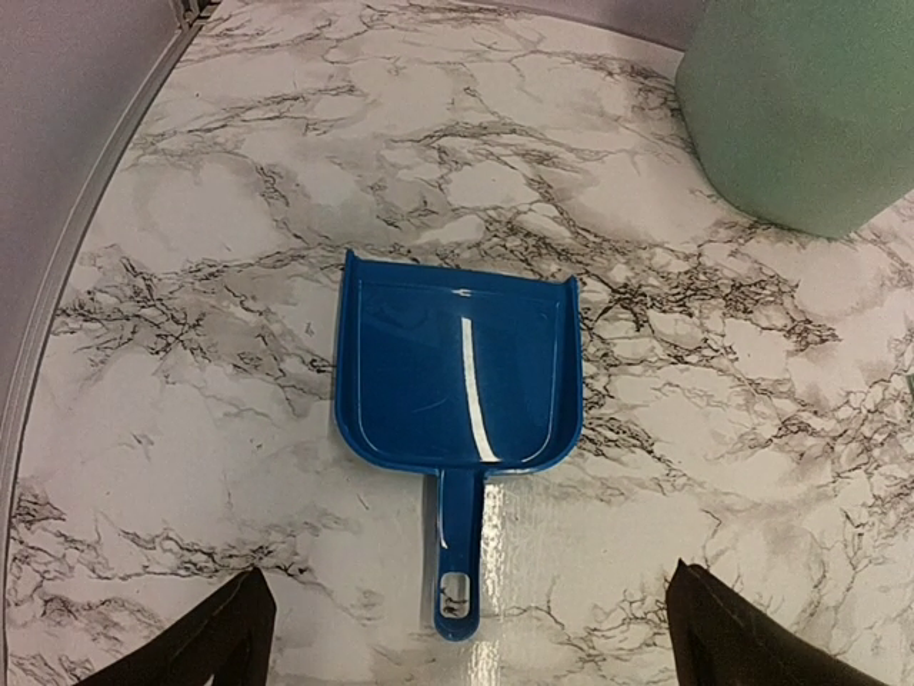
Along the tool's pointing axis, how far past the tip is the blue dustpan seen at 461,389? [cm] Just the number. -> 14.4
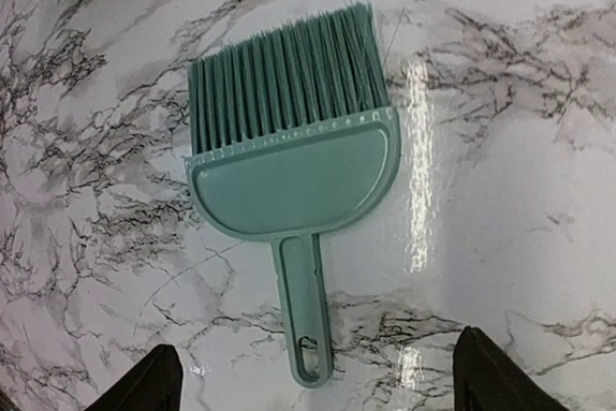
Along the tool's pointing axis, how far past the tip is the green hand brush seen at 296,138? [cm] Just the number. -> 11.4
